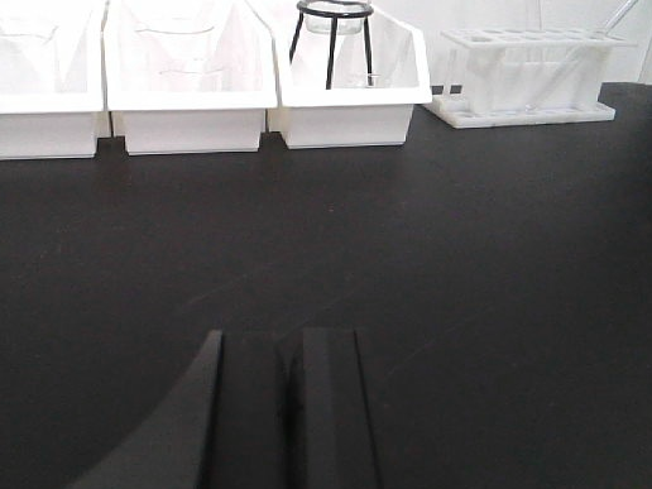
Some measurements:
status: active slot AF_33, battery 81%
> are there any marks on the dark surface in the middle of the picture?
yes, there are a few faint scratch-like streaks and tiny specks on it.
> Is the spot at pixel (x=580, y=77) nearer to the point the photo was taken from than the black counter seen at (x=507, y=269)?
No
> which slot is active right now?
slot AF_33
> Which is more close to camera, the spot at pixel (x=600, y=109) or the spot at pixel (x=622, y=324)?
spot at pixel (x=622, y=324)
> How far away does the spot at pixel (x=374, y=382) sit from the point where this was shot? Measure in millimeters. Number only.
343
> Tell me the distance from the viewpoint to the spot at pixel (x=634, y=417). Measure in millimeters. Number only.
350
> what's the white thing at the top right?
it's a white rack with holes along its top, like one for test tubes.
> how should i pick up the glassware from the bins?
grip it gently and lift it straight up so it doesn't knock against the sides and break.
